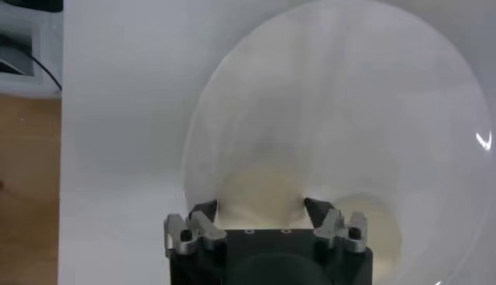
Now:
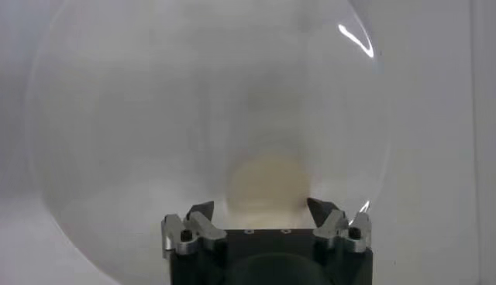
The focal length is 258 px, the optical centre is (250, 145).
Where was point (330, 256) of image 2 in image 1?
on the gripper
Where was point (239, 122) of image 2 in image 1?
[346, 168]
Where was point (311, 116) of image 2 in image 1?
[411, 172]
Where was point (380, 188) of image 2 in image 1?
[466, 253]
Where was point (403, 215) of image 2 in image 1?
out of view
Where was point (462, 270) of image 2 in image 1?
out of view
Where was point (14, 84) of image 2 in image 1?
[177, 109]
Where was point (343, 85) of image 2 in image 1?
[449, 148]
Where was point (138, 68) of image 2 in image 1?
[273, 108]
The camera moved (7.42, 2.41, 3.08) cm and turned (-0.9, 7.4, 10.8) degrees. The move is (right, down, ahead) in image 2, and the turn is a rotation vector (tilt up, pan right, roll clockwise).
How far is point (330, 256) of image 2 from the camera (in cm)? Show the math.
Same point in image 1: it moves with the camera, so can't triangulate
Depth: about 14.5 cm
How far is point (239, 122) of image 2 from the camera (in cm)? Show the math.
Same point in image 1: (346, 168)
Lens distortion: small
Without the rotation = (346, 168) rotated by (0.9, -7.4, -10.8) degrees = (312, 149)
Parallax in x = 312 - 239 = 73 px
Pixels from centre = 312 - 250 = 62 px
Depth = (focal length * move right - pixels from centre * move ahead) / parallax = (258 * 7.42 - 62 * 3.08) / 73 = (1914.36 - 190.96) / 73 = 1723.4 / 73 = 23.6 cm
